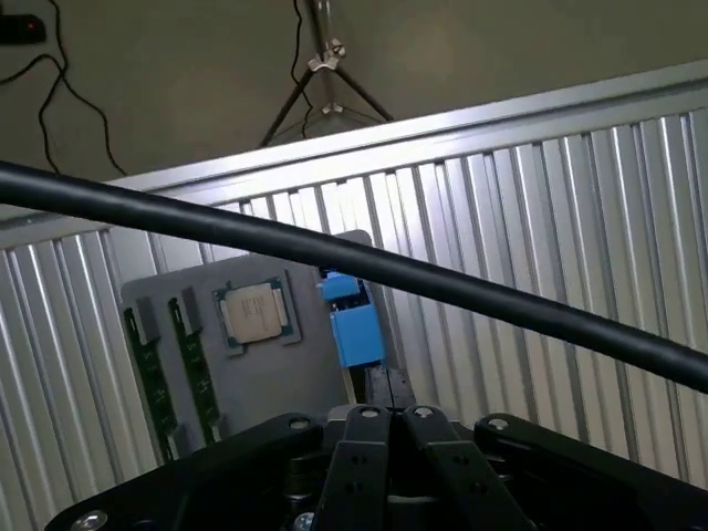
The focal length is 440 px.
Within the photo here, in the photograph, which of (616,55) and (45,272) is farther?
(616,55)

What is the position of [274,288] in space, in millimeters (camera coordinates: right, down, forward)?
(-61, 14, 340)

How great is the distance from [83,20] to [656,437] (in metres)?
1.545

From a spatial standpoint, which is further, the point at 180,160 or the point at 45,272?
the point at 180,160

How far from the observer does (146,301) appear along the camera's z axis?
34.2 centimetres

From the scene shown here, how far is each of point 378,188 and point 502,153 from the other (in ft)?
0.343

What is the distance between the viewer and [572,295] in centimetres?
35.9

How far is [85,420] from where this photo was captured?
14.42 inches

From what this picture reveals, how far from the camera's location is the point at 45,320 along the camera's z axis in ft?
1.180

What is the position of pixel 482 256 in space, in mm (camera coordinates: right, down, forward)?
(106, -12, 358)

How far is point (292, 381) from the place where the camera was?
14.01 inches

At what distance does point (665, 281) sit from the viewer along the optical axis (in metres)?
0.359

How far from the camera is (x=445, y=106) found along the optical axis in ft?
3.959

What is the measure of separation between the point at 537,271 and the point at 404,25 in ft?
3.528

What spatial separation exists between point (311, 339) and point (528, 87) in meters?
1.140

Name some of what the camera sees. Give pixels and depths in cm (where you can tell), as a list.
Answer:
- blue block [354, 323]: 19.6 cm
- black cable [333, 258]

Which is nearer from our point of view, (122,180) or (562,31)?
(122,180)

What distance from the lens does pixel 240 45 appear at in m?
1.191
